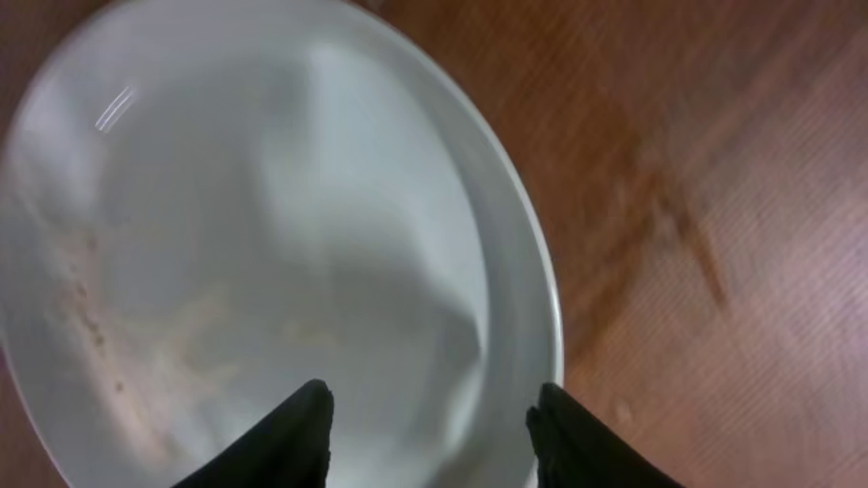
How far do the fingertips need to slide left or right to match up with the plate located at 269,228? -> My estimate is 5.1 cm left.
how about the plate, up or down from the gripper axis in the gripper cam? -> Move up in the image.
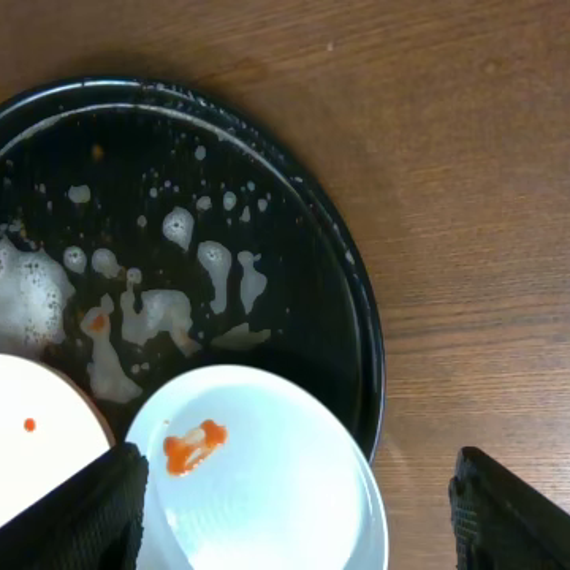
How far do the fingertips need to slide left or right to match up with the white plate located at 273,507? -> My estimate is 1.5 cm left.
how about the white plate located at 273,507, up or down from the gripper axis in the gripper cam? -> Move down in the image.
